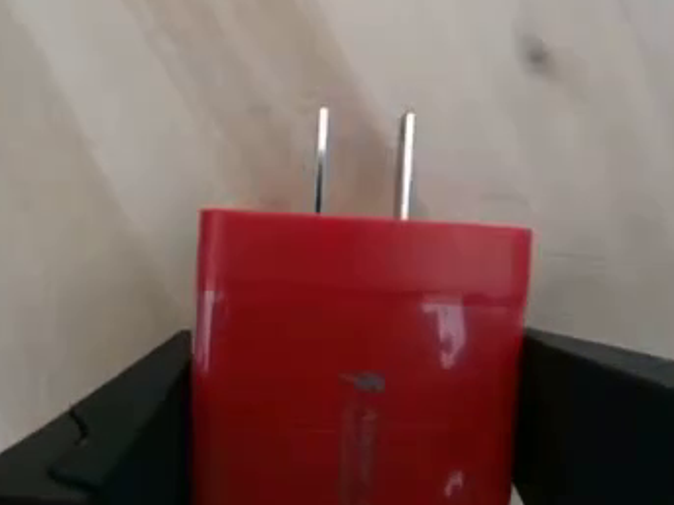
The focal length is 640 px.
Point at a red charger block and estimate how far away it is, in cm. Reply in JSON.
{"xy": [358, 333], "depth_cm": 8.3}
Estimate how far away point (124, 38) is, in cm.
11.1
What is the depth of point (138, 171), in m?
0.113
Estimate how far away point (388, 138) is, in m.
0.111
